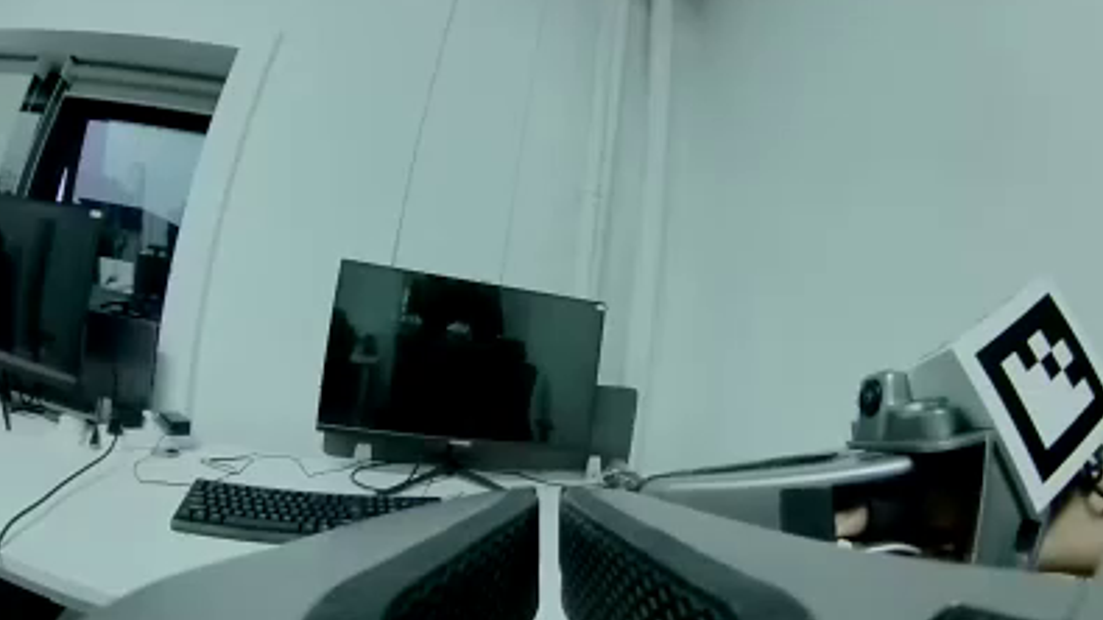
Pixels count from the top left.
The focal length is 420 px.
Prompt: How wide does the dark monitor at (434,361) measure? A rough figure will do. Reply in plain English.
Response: The dark monitor at (434,361) has a width of 37 centimetres.

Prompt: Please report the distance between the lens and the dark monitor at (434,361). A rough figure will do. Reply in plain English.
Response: The distance between the camera and the dark monitor at (434,361) comes out to 89 centimetres.

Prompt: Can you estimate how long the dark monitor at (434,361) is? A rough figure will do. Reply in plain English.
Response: End to end, the dark monitor at (434,361) spans about 61 centimetres.

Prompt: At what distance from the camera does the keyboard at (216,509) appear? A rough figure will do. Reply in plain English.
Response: The depth of the keyboard at (216,509) is 51 centimetres.

